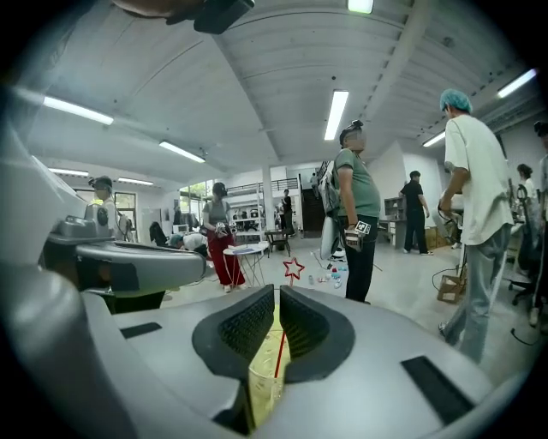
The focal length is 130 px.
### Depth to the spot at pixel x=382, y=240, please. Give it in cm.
353.4 cm

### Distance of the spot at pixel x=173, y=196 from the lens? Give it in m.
5.374 m

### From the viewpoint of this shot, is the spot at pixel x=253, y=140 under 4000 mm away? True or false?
True

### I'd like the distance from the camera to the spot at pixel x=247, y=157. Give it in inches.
148.7 in

